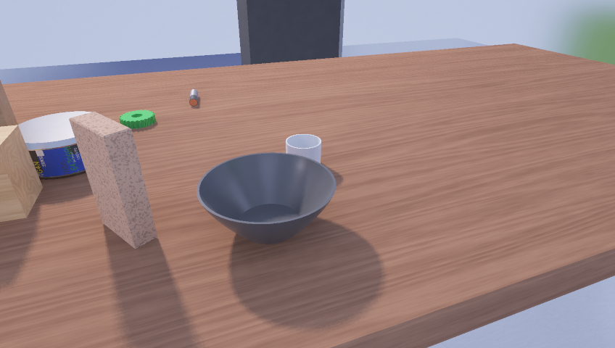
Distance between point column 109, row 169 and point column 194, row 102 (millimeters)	290
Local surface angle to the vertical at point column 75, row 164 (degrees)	0
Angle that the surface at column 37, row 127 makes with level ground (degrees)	0
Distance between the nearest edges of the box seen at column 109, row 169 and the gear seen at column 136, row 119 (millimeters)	176
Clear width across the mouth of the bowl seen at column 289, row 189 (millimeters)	90
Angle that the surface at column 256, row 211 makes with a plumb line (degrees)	90
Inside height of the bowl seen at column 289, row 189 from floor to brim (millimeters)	33
